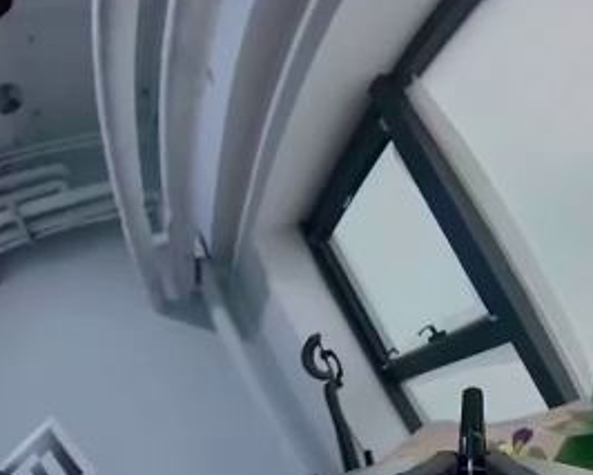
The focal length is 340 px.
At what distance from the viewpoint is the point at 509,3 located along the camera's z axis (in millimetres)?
703

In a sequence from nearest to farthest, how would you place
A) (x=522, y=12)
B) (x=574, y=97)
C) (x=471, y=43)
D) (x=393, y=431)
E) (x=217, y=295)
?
1. (x=574, y=97)
2. (x=522, y=12)
3. (x=471, y=43)
4. (x=393, y=431)
5. (x=217, y=295)

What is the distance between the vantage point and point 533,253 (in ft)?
2.544

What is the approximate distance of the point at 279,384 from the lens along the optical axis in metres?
2.101

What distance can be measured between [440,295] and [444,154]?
51.1 centimetres

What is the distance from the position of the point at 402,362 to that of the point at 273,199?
0.914 m

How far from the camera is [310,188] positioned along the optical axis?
160.1 cm

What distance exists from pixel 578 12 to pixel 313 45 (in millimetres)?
694

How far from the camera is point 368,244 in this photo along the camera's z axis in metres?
1.466

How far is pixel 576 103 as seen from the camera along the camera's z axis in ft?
1.953

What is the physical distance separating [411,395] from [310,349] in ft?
2.065

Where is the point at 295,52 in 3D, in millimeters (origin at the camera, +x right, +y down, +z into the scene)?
(-39, -561, 1053)

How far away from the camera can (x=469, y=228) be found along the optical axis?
2.825ft

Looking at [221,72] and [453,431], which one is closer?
[453,431]

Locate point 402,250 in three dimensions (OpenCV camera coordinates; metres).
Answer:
(0.397, 0.047, 1.276)

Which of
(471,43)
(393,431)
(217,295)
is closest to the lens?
(471,43)

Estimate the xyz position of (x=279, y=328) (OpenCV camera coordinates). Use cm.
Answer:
(-10.5, 47.7, 185.9)

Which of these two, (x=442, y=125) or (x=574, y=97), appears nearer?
(x=574, y=97)

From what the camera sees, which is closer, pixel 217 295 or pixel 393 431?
pixel 393 431

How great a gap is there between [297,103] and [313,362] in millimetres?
866

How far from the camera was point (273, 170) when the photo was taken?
1366mm

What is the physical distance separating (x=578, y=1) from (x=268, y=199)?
1.302 metres

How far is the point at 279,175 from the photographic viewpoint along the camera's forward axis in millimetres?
1416
